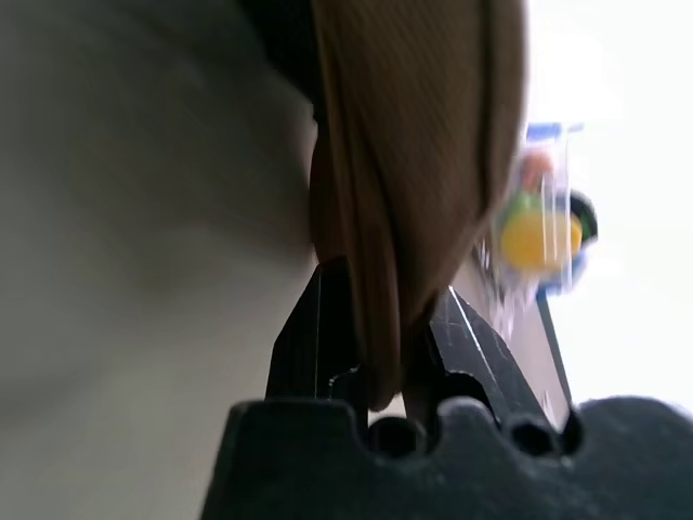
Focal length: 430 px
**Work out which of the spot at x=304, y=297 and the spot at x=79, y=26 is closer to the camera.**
the spot at x=304, y=297

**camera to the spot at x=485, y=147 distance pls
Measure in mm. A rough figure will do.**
~72 mm

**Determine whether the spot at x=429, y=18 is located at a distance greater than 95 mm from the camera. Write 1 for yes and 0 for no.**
0

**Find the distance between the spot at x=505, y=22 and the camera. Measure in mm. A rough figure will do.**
~65 mm

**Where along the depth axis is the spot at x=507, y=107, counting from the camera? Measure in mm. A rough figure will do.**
~70 mm

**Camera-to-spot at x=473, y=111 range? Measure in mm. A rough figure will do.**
~70 mm

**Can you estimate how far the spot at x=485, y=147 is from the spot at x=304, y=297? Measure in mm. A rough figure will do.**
~41 mm

